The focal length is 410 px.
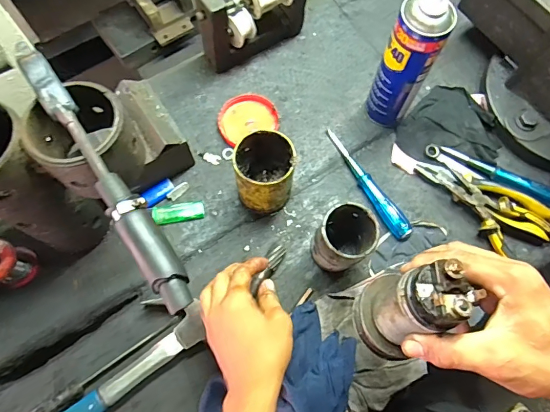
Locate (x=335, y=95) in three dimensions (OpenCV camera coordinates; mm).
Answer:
(99, -180, 664)

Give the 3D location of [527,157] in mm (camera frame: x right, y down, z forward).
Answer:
(390, -75, 617)

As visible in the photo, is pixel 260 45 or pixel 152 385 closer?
pixel 152 385

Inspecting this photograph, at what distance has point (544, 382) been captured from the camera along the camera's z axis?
26.9 centimetres

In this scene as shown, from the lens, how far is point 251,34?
0.610 meters

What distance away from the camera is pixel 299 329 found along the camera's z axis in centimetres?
53.0

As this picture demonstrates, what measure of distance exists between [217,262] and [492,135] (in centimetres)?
46.6

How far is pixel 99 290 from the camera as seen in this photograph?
54.9 centimetres

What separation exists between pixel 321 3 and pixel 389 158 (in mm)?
323

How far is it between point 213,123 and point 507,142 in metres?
0.457

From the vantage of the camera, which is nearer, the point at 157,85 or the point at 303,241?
the point at 303,241

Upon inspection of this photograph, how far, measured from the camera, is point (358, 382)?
1.696ft

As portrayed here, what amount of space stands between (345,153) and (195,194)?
0.233 metres

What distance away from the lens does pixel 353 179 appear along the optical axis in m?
0.616

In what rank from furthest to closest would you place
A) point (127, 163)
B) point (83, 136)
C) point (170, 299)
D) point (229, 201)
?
point (229, 201)
point (127, 163)
point (83, 136)
point (170, 299)

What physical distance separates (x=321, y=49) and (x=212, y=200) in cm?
32.7

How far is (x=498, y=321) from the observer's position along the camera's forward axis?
28.8 centimetres

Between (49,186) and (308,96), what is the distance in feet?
1.318

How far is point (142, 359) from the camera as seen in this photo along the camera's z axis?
514 mm

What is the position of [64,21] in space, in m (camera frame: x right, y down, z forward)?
(-0.953, -0.838, 1.889)

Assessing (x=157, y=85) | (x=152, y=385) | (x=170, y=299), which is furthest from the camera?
(x=157, y=85)

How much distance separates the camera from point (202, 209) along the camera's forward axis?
1.938 feet

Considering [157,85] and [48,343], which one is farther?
[157,85]
